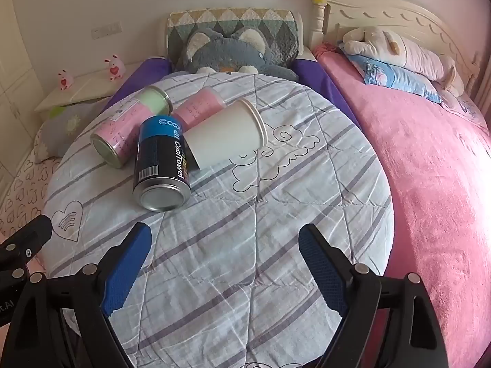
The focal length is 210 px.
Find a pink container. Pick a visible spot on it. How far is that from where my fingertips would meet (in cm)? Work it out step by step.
Where the fingertips would meet: pixel (225, 228), depth ~ 12.9 cm
Pink container: pixel (200, 106), depth ~ 28.9 cm
Forward = object depth - fingertip depth = 28.9 - 12.9 = 16.0 cm
Right of the fingertips ~ -3.4 cm
Down from the fingertips ~ -12.7 cm
Distance = sqrt(forward**2 + right**2 + down**2) = sqrt(16.0**2 + (-3.4)**2 + (-12.7)**2) = 20.7 cm
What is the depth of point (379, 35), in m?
0.697
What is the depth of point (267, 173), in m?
0.270
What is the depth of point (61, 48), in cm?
106.3
